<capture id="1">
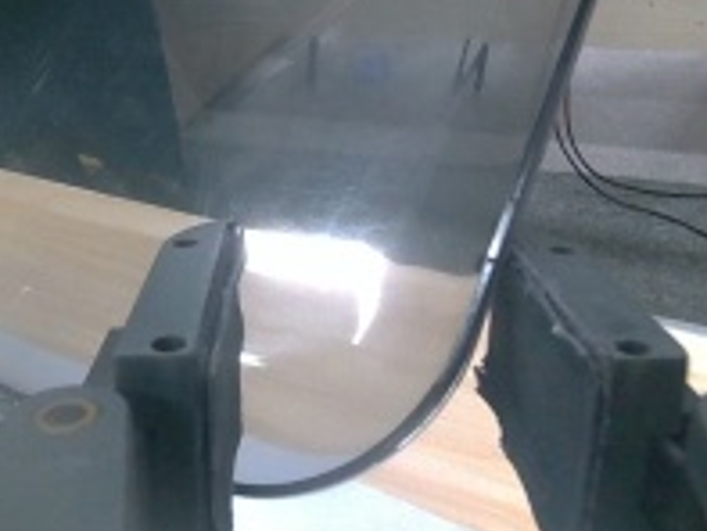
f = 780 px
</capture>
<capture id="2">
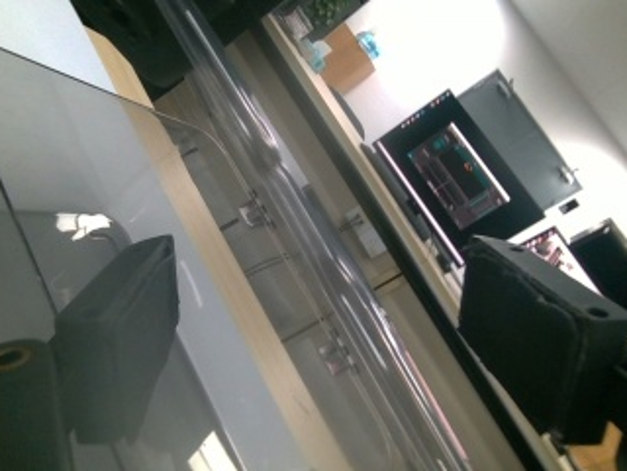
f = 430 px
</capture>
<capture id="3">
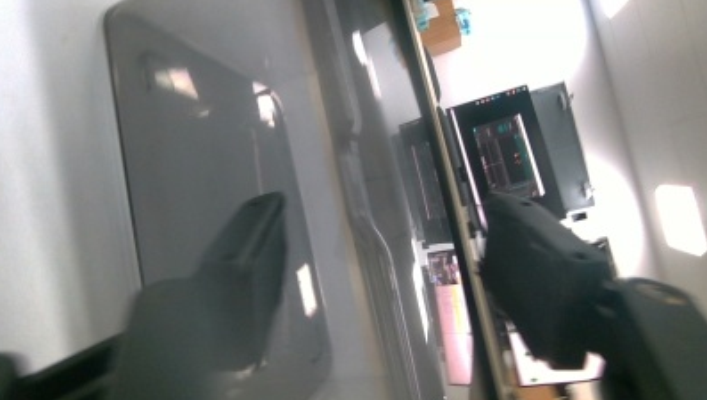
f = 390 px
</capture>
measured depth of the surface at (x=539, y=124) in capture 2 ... 364.5 cm.
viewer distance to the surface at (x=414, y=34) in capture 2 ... 380.5 cm.
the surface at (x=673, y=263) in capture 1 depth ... 123.6 cm.
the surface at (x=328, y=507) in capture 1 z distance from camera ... 20.2 cm.
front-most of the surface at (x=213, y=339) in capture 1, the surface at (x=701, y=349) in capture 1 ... The surface at (x=213, y=339) in capture 1.
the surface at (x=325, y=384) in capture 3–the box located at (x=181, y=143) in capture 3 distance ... 18.9 cm.
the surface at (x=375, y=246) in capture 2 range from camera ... 140.6 cm.
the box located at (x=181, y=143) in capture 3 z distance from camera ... 19.4 cm.
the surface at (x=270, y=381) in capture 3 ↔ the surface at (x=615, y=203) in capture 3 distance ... 419.0 cm.
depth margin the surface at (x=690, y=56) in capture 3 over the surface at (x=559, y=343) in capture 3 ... 254.6 cm.
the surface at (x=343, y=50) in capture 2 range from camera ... 402.8 cm.
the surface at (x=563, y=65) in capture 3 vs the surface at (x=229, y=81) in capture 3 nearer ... The surface at (x=229, y=81) in capture 3.
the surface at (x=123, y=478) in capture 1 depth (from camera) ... 6.1 cm.
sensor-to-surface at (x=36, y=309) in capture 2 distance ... 11.1 cm.
